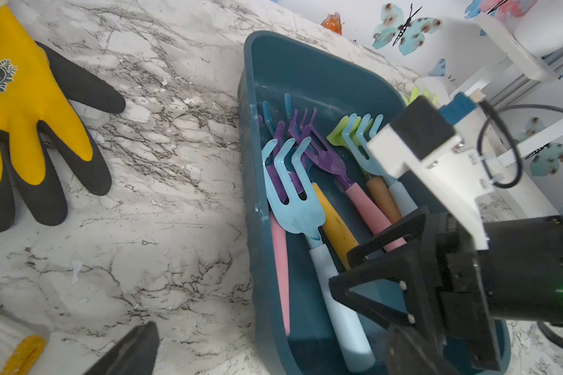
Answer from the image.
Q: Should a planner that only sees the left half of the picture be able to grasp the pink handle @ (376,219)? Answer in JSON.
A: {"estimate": "no"}
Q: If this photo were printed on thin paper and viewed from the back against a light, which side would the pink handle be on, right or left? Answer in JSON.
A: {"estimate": "left"}
